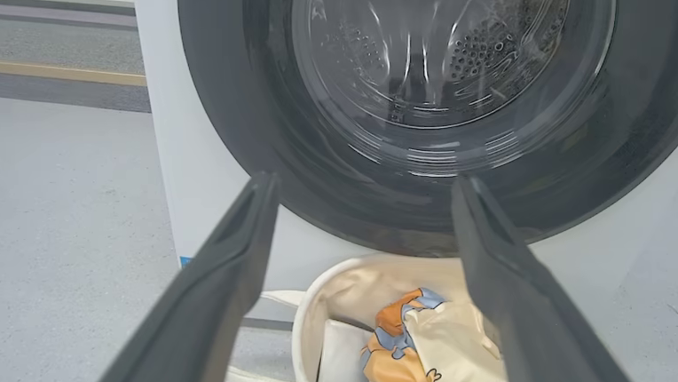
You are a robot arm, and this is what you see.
The difference in camera distance, the spot at (608, 110) minus the spot at (480, 207), is 30.4 centimeters.
The camera sees the spot at (487, 150) at a depth of 46.3 centimeters.
The depth at the spot at (280, 331) is 69.4 centimeters.
Measured from the camera, the spot at (266, 118) is 44.0 centimeters away.
The range from the camera to the spot at (432, 368) is 40.6 centimeters.
The photo places the spot at (294, 91) at a depth of 43.9 centimeters.
The spot at (294, 91) and the spot at (280, 331) are 40.2 centimeters apart.
